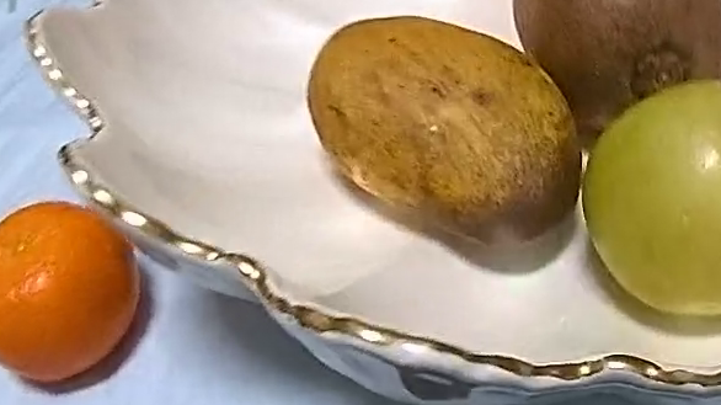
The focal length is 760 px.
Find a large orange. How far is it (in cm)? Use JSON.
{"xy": [52, 292], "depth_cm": 15.5}
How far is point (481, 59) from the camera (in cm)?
16.7
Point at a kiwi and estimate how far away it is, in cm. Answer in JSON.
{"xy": [624, 17], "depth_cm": 16.3}
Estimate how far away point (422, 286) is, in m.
0.170
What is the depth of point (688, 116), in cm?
13.5
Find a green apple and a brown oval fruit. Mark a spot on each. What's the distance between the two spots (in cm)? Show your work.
Green apple: pixel (698, 196), depth: about 13.2 cm
Brown oval fruit: pixel (439, 140), depth: about 16.1 cm
Gap across the image: about 4.9 cm
Depth gap = 16.1 - 13.2 = 2.9 cm
Distance = sqrt(gap across the image^2 + depth gap^2) = sqrt(4.9^2 + 2.9^2) = 5.7 cm
